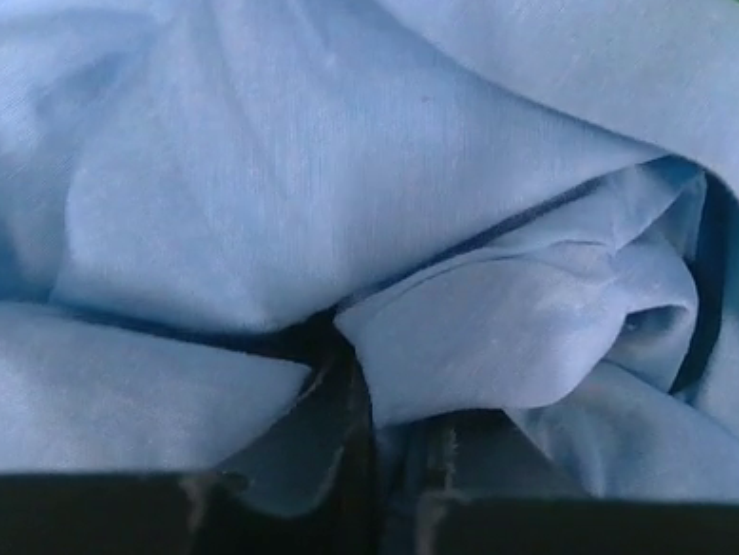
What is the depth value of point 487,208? 11.5 centimeters.
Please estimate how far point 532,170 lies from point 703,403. That's roughly 5.7 centimeters.
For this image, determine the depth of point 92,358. Approximately 11.8 centimeters.
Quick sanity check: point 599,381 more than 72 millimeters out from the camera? Yes
